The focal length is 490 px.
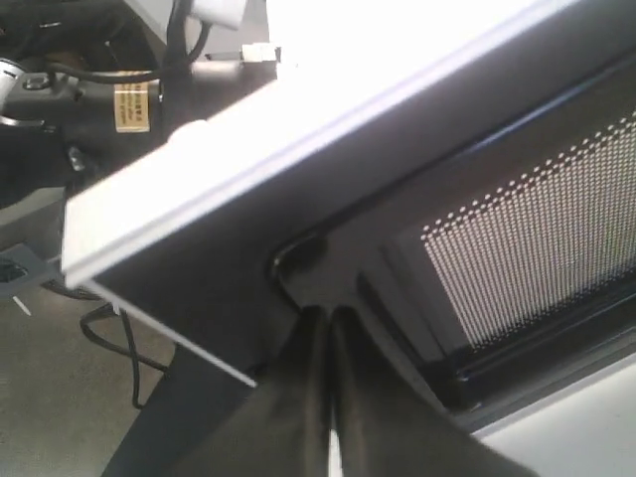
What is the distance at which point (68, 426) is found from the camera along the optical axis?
1.53 metres

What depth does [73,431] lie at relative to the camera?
152.1 cm

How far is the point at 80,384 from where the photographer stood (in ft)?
5.15

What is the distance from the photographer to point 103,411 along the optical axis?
1.52 m

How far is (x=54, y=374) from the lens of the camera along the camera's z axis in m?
1.60

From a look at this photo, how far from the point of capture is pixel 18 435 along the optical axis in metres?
1.55

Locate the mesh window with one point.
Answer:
[518, 229]

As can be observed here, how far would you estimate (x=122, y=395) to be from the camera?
1534 mm

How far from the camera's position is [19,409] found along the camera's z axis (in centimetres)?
158.3
